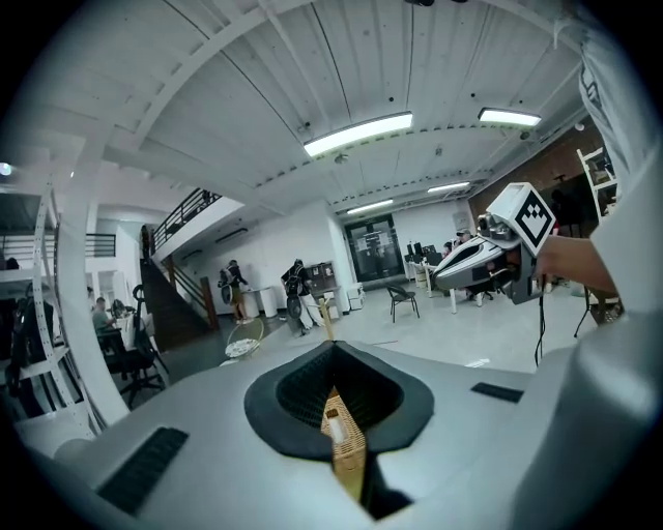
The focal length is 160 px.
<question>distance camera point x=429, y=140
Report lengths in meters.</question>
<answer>Somewhere near 1.978 m.</answer>
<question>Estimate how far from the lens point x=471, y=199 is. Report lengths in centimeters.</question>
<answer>About 402.2 cm.</answer>
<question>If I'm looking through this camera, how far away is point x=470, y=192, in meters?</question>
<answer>I'd say 3.998 m.</answer>
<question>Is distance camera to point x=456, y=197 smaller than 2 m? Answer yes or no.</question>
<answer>no</answer>
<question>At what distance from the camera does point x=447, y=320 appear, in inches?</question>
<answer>Its depth is about 81.8 in.</answer>
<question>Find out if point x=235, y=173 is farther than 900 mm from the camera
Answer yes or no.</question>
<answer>yes</answer>
